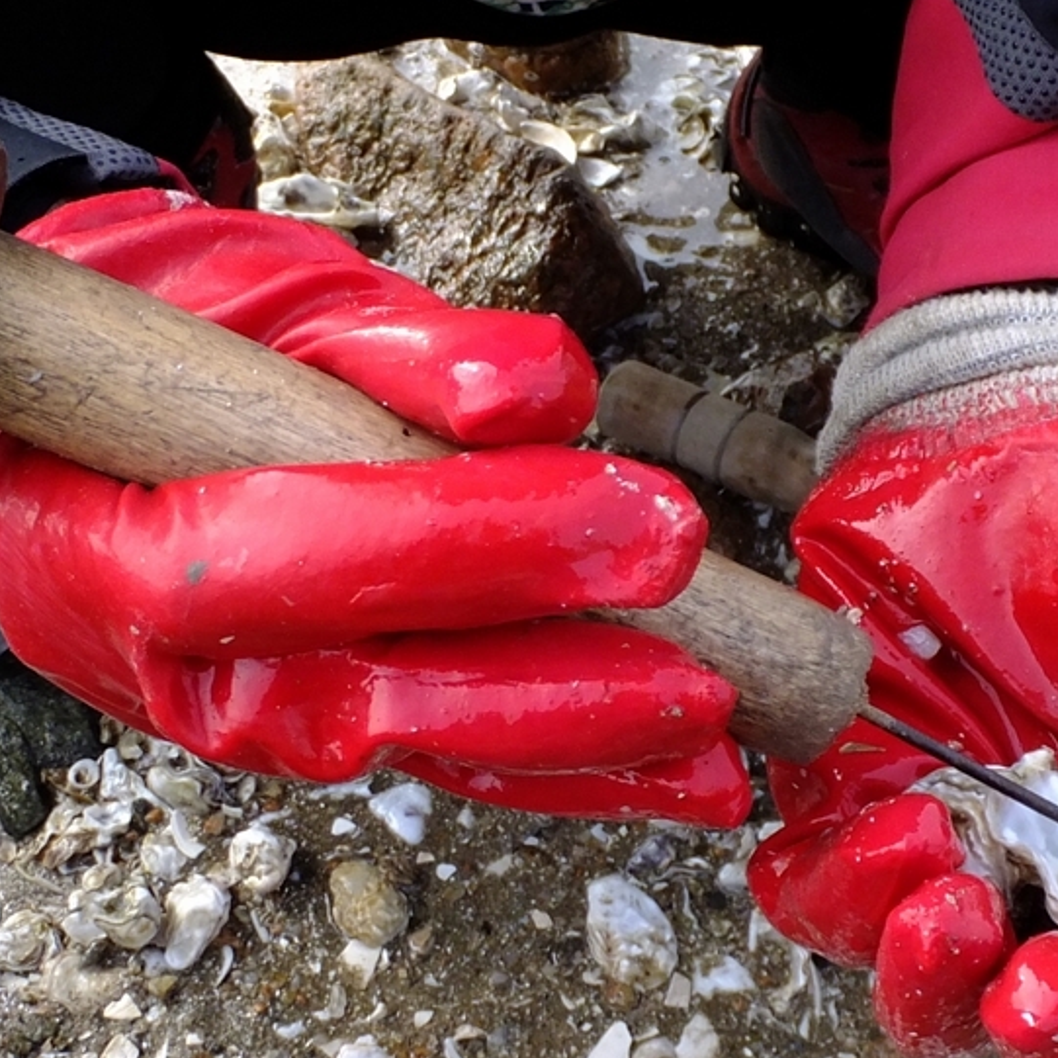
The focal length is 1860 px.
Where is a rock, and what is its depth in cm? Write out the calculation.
Position in the image: (468, 198)
Edge pixels: (298, 83), (636, 309)
Size in pixels = sqrt((636 - 298)**2 + (309 - 83)**2) = 407 px
Actual size ~ 16.6 cm
Depth = focal length * actual size / size in pixels = 1860 * 16.6 / 407 = 75.9 cm
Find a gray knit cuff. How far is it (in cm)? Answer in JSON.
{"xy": [1002, 364], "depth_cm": 47.8}
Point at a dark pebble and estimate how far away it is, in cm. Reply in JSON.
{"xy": [10, 738], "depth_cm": 60.6}
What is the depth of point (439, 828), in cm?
59.2
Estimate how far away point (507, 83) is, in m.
0.890
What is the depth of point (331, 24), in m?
0.659
